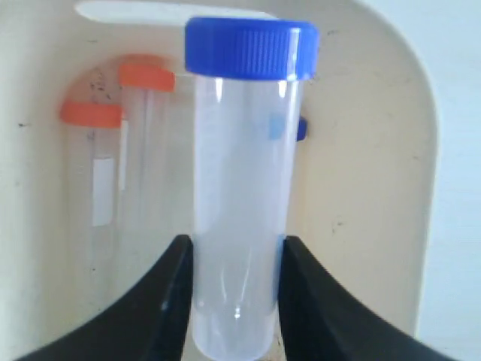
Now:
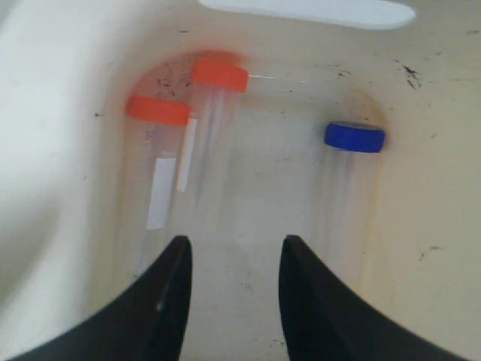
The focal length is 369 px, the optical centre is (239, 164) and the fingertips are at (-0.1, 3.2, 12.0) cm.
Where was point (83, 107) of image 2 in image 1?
[4, 120]
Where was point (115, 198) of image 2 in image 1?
[58, 199]
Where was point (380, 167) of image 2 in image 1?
[305, 153]
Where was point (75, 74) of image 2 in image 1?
out of view
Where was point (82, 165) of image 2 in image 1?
[11, 172]
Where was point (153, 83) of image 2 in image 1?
[87, 87]
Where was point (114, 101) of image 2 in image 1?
[41, 111]
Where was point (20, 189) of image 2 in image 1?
out of view
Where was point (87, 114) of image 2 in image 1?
[8, 126]
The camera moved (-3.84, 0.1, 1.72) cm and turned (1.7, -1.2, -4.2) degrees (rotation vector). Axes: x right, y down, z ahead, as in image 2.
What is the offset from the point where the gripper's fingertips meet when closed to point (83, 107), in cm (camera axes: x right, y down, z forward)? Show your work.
Same point in image 1: (4, 120)
Lens distortion: small
With the camera's turn undone = (4, 120) rotated by (-1.7, 1.2, 4.2) degrees = (19, 115)
Disparity in x = 19 - 83 = -64 px
Pixels from centre = 19 - 239 = -220 px
Depth = (focal length · move right - pixels from centre · move ahead) / disparity = (369 · (-3.84) - (-220) · 1.72) / (-64) = (-1416.96 - (-378.4)) / (-64) = -1038.56 / (-64) = 16.2 cm
Right of the camera = (x - centre x) · depth / focal length = (83 - 239) · 16.2 / 369 = -6.8 cm
Down from the camera = (y - centre y) · depth / focal length = (107 - 164) · 16.2 / 369 = -2.5 cm
From the fingertips = (right, down, depth) - fingertips = (-6.8, -2.5, 16.2) - (-0.1, 3.2, 12.0) = (-6.7, -5.7, 4.2) cm
Would closing now pinch that exact spot? no
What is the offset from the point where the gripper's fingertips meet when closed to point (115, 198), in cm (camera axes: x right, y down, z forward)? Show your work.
Same point in image 1: (58, 199)
Lens distortion: small
With the camera's turn undone = (58, 199) rotated by (-1.7, 1.2, 4.2) degrees = (65, 197)
Disparity in x = 65 - 115 = -50 px
Pixels from centre = 65 - 239 = -174 px
Depth = (focal length · move right - pixels from centre · move ahead) / disparity = (369 · (-3.84) - (-174) · 1.72) / (-50) = (-1416.96 - (-299.28)) / (-50) = -1117.68 / (-50) = 22.4 cm
Right of the camera = (x - centre x) · depth / focal length = (115 - 239) · 22.4 / 369 = -7.5 cm
Down from the camera = (y - centre y) · depth / focal length = (198 - 164) · 22.4 / 369 = 2.1 cm
From the fingertips = (right, down, depth) - fingertips = (-7.5, 2.1, 22.4) - (-0.1, 3.2, 12.0) = (-7.4, -1.1, 10.4) cm
Would closing now pinch that exact spot? no
